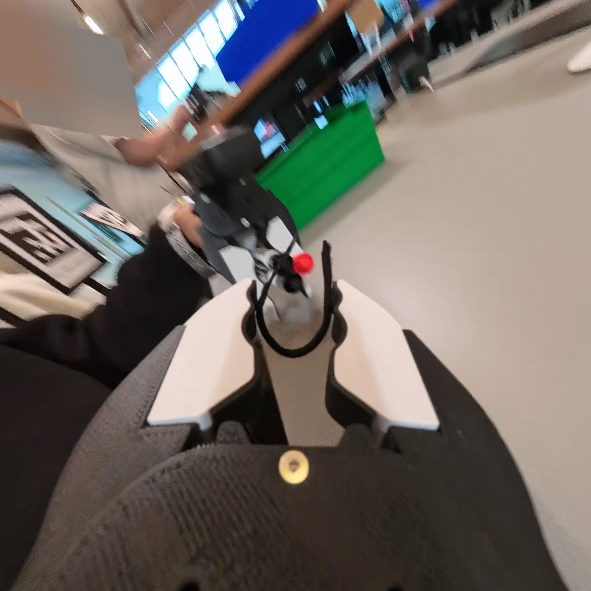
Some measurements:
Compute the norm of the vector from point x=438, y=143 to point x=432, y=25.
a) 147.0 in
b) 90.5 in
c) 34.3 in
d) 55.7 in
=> b) 90.5 in
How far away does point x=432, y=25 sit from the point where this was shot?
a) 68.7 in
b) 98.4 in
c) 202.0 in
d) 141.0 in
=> a) 68.7 in
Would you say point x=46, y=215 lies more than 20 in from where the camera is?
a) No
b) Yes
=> b) Yes
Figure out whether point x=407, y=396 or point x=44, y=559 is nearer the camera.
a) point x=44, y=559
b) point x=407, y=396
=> a) point x=44, y=559
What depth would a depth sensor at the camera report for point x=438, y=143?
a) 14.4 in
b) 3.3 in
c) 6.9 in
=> a) 14.4 in
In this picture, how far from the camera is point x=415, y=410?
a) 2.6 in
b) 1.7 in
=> a) 2.6 in
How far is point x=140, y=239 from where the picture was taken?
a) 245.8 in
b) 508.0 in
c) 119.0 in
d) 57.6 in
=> d) 57.6 in
